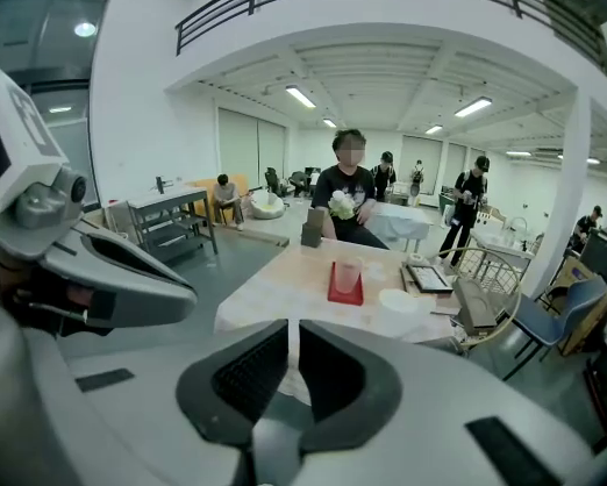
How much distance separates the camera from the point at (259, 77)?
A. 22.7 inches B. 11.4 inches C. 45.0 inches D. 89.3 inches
D.
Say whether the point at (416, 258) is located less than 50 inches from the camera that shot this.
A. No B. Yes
B.
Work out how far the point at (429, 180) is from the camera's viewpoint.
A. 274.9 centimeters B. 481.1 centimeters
B.
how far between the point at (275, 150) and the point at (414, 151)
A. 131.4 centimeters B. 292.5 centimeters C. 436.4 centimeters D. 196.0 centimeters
C.
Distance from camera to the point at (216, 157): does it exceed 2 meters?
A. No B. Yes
B.
